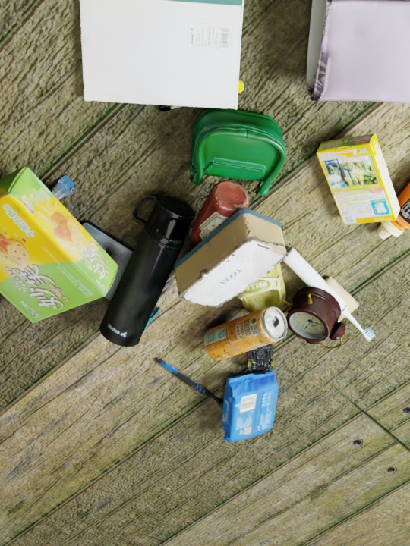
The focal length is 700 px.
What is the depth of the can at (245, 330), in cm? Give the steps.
Edges: (204, 347), (286, 320)
Real size across the line of sight ≈ 14.3 cm
Apparent size = √((286 − 204)² + (347 − 320)²) = 86 px
Distance from the camera = focal length × real size / apparent size = 700 × 14.3 / 86 = 116.4 cm
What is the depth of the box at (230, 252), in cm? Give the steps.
Edges: (183, 299), (277, 221)
Real size across the line of sight ≈ 17.6 cm
Apparent size = √((277 − 183)² + (299 − 221)²) = 122 px
Distance from the camera = focal length × real size / apparent size = 700 × 17.6 / 122 = 101.0 cm
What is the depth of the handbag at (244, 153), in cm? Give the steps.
Edges: (191, 152), (286, 152)
Real size across the line of sight ≈ 13.6 cm
Apparent size = 286 − 191 = 95 px
Distance from the camera = focal length × real size / apparent size = 700 × 13.6 / 95 = 100.2 cm
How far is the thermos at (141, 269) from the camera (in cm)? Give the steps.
Edges: (172, 196), (114, 344)
Real size across the line of sight ≈ 24.5 cm
Apparent size = √((172 − 114)² + (344 − 196)²) = 159 px
Distance from the camera = focal length × real size / apparent size = 700 × 24.5 / 159 = 107.9 cm
